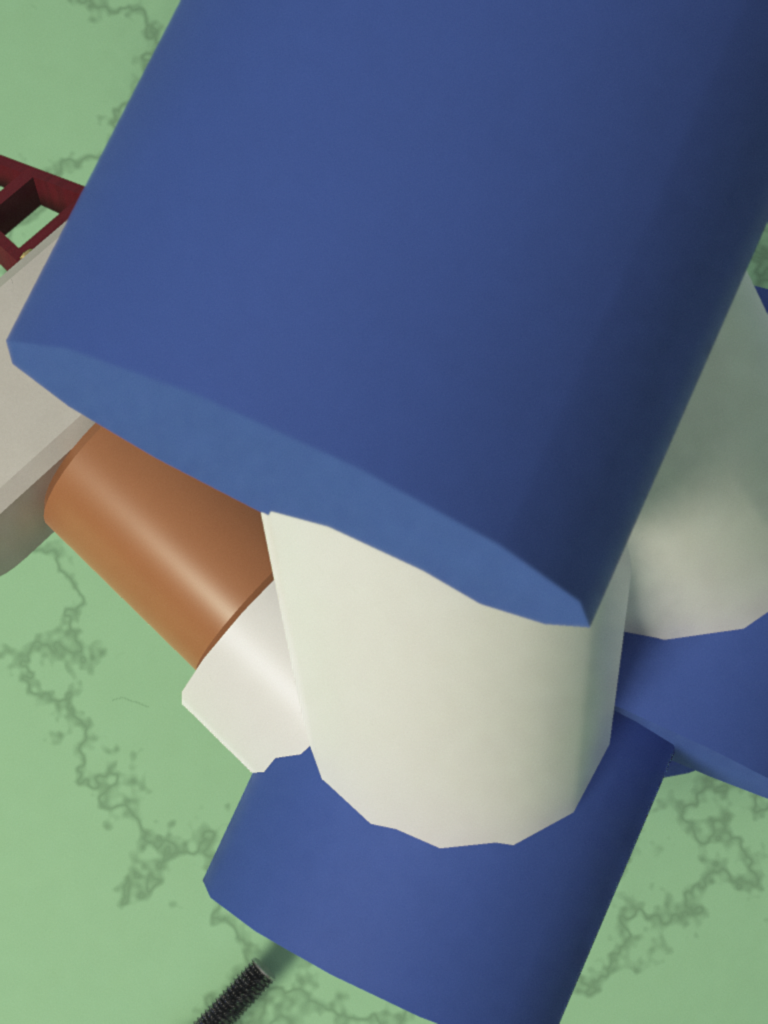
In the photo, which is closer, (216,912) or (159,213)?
(159,213)

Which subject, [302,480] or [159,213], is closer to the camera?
[159,213]

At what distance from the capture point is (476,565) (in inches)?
8.99

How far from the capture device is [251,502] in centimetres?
28.4

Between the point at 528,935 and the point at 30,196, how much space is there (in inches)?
10.26

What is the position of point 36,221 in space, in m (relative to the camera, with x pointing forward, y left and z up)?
(0.600, 0.143, 0.119)

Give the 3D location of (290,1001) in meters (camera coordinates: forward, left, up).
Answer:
(0.553, 0.035, -0.185)

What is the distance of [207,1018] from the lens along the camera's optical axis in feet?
1.766

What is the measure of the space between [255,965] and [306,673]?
25.1cm

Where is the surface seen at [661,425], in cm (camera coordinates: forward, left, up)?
(22.4, -4.3, 1.3)

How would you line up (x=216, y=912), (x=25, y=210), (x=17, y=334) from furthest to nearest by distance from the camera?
(x=216, y=912)
(x=25, y=210)
(x=17, y=334)

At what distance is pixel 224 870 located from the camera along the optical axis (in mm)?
383

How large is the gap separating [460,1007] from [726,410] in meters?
0.166

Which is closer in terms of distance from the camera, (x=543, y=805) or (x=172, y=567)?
(x=543, y=805)

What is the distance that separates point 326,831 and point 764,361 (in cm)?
16.0

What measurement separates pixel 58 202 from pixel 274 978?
29.0 centimetres

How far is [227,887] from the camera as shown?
37.9cm

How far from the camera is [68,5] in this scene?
2.016 ft

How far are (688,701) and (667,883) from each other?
0.228m

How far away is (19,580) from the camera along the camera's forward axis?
1.895 feet

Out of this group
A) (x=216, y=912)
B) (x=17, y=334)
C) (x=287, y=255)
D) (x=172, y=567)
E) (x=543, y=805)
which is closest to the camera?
(x=287, y=255)

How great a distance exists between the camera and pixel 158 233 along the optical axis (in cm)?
20.3

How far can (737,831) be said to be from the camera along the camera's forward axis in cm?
56.1
